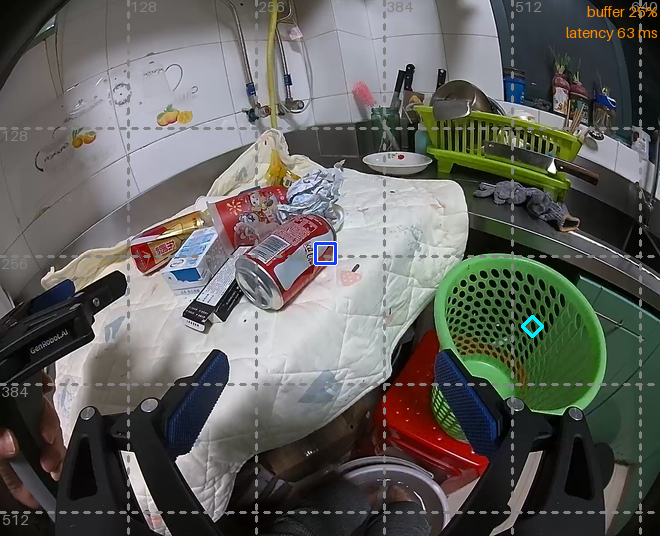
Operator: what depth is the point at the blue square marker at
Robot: Maybe 10.9 inches.
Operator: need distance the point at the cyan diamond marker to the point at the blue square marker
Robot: approx 15.2 inches
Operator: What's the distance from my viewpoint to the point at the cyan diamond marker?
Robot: Estimated at 13.3 inches.
